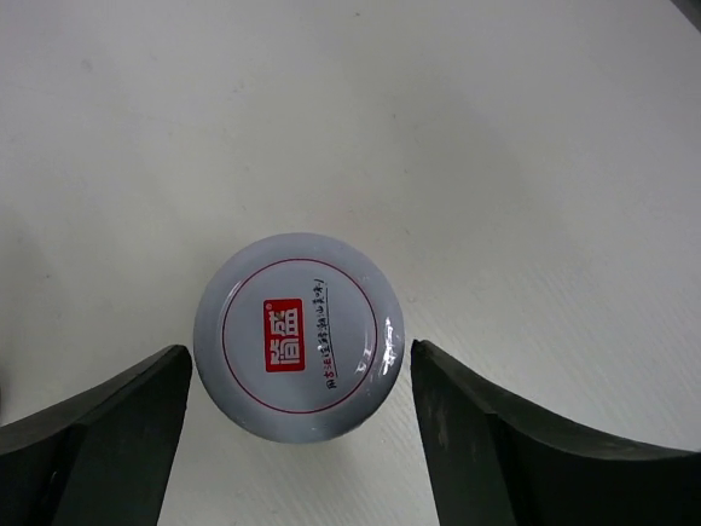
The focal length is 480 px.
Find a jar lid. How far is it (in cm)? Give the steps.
Pixel: (299, 336)
Edge pixels: (193, 337), (403, 337)
Size in the image = 403 - 193 = 210 px
True size: about 6.0 cm
Distance = focal length * true size / size in the image = 480 * 6.0 / 210 = 13.7 cm
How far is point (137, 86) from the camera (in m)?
0.250
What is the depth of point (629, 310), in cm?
23.5
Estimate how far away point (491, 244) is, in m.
0.239
